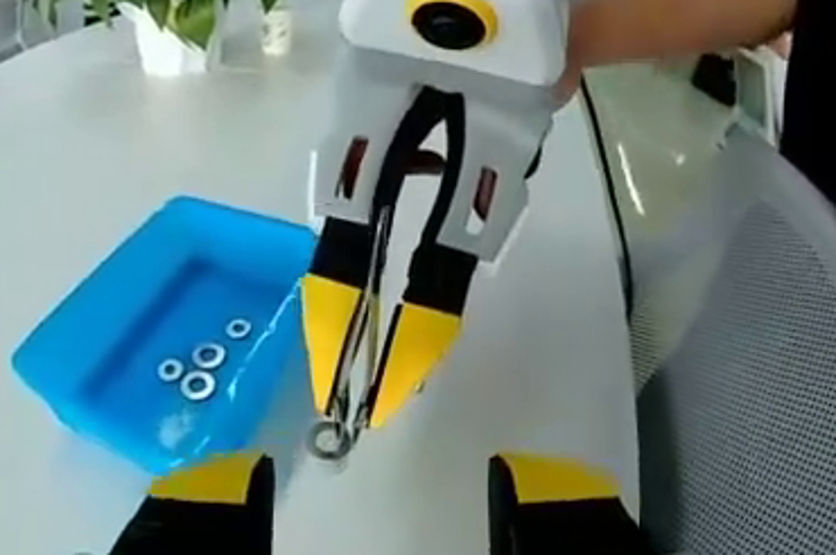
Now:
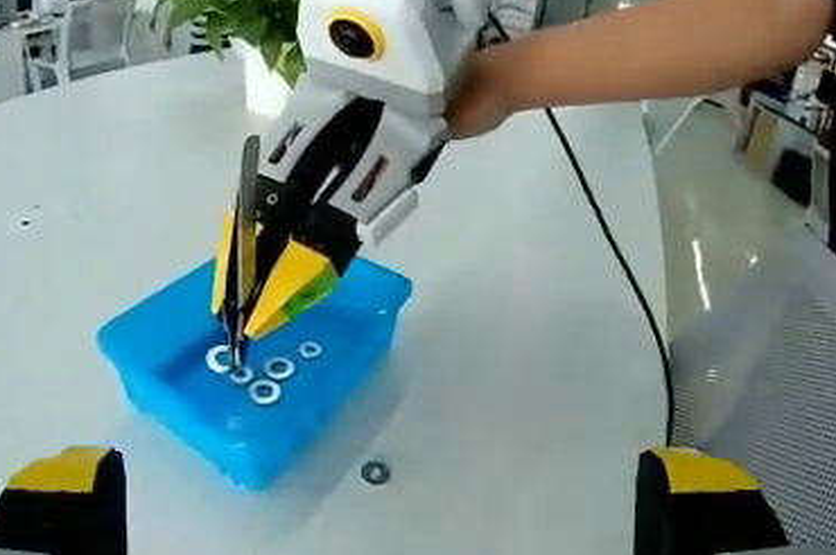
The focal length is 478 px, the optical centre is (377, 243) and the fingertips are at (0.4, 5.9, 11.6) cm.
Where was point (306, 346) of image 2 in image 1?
[233, 325]
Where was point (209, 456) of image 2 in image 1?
[151, 470]
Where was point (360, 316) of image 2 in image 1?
[282, 281]
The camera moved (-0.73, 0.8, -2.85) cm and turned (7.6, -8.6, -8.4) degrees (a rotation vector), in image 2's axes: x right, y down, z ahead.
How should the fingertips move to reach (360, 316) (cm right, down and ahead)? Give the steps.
In image 1: (282, 281)
Lens distortion: small
Corrected for the turn = (282, 281) rotated by (-7.6, 8.6, 8.4) degrees = (345, 335)
Shift in y = 335 - 316 = 19 px
Pixels from centre = 335 - 243 = 92 px
Depth = (focal length * move down - pixels from centre * move ahead) / shift = (478 * 0.8 - 92 * (-2.85)) / 19 = (382.4 - (-262.2)) / 19 = 644.6 / 19 = 33.9 cm
Right of the camera = (x - centre x) * depth / focal length = (360 - 377) * 33.9 / 478 = -1.2 cm
Down from the camera = (y - centre y) * depth / focal length = (316 - 243) * 33.9 / 478 = 5.2 cm
Offset = (right, down, depth) - fingertips = (-1.2, 5.2, 33.9) - (0.4, 5.9, 11.6) = (-1.6, -0.7, 22.3) cm
If I closed now, would that point be between the fingertips? no
